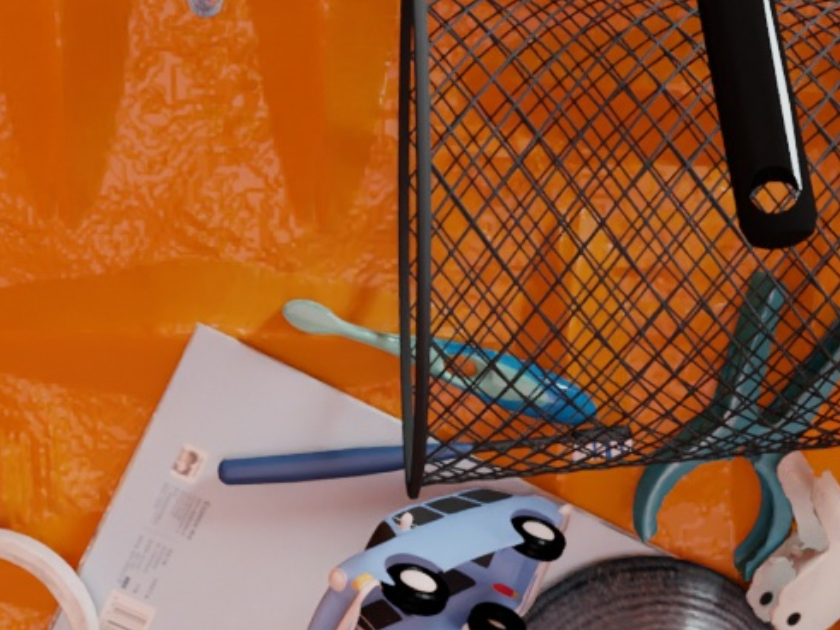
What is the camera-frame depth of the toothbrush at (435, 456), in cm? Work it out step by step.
Edge pixels: (216, 471), (633, 443)
Real span across the view ~ 16.8 cm
Apparent span = sqrt((633 - 216)**2 + (471 - 443)**2) = 418 px
Focal length ~ 1570 px
Distance from the camera = focal length * real span / apparent span = 1570 * 16.8 / 418 = 63.1 cm
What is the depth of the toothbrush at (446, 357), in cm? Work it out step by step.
Edge pixels: (293, 300), (594, 414)
Real span across the view ~ 13.0 cm
Apparent span = sqrt((594 - 293)**2 + (414 - 300)**2) = 322 px
Distance from the camera = focal length * real span / apparent span = 1570 * 13.0 / 322 = 63.4 cm
